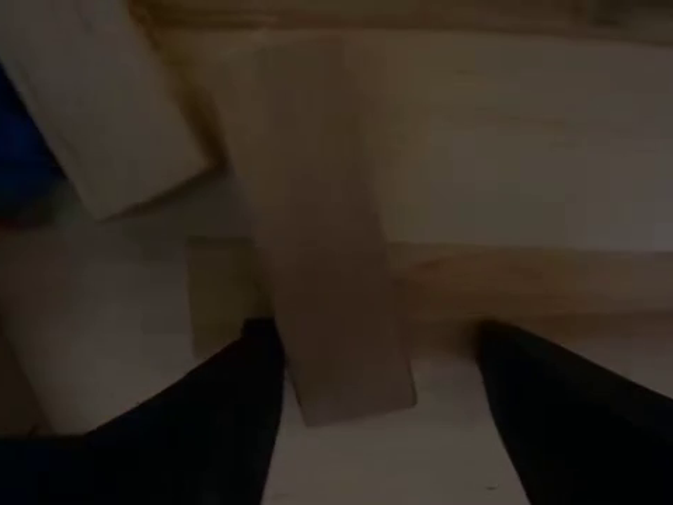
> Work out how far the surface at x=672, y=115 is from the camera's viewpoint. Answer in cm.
8.8
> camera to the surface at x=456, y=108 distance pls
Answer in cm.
8.9
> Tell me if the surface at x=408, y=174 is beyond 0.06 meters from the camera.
yes
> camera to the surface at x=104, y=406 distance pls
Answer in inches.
4.2
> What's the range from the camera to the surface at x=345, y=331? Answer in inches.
3.7
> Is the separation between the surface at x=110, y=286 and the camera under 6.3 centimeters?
no
